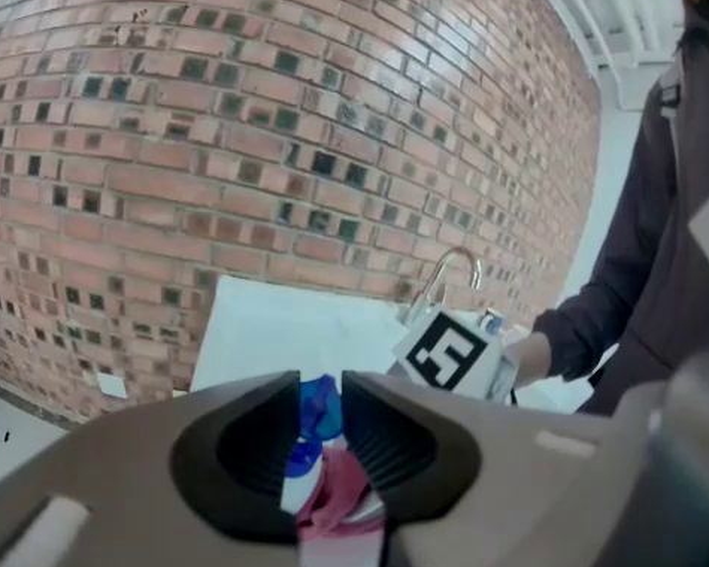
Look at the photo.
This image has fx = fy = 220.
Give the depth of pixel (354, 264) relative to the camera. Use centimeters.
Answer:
56.7cm from the camera.
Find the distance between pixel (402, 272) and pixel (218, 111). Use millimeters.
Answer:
approx 588mm
